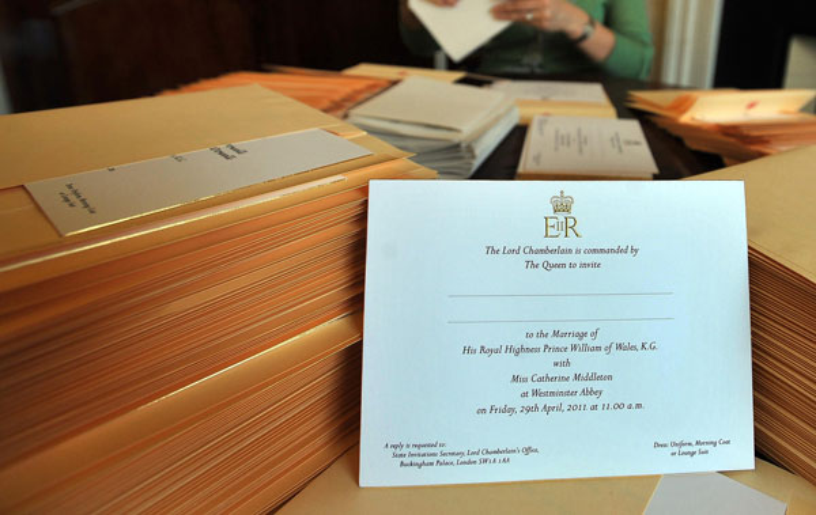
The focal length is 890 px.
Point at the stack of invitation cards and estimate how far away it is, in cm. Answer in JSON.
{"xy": [439, 122], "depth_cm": 105.5}
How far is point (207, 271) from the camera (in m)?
0.635
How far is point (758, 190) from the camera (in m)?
0.771
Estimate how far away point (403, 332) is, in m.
0.703
